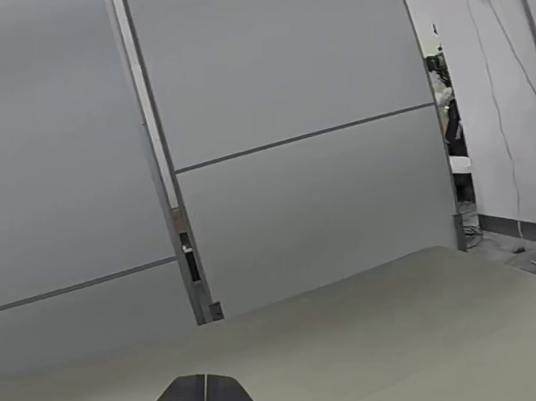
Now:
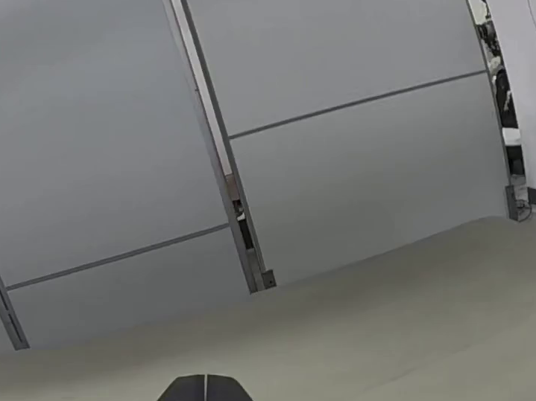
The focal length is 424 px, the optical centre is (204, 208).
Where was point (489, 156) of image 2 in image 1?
[436, 186]
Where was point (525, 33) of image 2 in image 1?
[475, 64]
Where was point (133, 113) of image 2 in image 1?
[83, 146]
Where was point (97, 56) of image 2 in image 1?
[49, 88]
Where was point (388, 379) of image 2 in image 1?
out of view
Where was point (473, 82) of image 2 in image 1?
[420, 115]
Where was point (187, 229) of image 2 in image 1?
[135, 262]
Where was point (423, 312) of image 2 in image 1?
[364, 344]
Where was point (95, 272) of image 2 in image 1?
[44, 304]
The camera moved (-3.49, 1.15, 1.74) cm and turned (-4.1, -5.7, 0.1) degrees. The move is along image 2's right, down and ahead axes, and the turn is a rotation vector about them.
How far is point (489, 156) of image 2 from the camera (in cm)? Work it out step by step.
Same point in image 1: (436, 186)
Lens distortion: too large to triangulate
Depth by eye ≈ 152.1 cm
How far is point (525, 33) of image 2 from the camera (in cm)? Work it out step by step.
Same point in image 1: (475, 64)
Lens distortion: too large to triangulate
Depth by eye ≈ 170.1 cm
